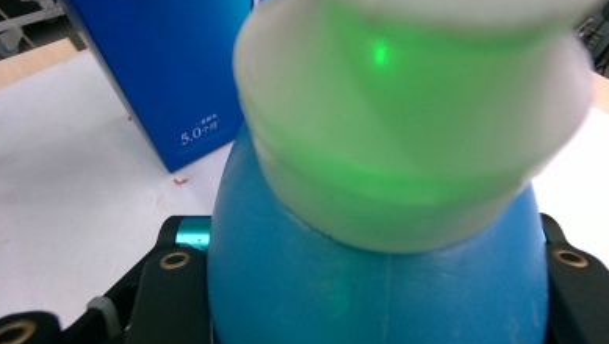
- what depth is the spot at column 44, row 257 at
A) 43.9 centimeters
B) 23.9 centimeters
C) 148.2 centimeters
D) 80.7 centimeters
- B
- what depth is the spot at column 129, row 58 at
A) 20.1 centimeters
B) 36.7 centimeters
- A
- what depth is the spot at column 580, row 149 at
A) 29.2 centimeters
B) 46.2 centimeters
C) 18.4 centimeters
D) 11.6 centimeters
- A
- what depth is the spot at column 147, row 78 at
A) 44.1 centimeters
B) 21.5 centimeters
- B
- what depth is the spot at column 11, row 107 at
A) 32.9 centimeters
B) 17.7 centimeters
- A
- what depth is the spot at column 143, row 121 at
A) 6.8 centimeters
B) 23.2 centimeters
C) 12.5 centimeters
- B
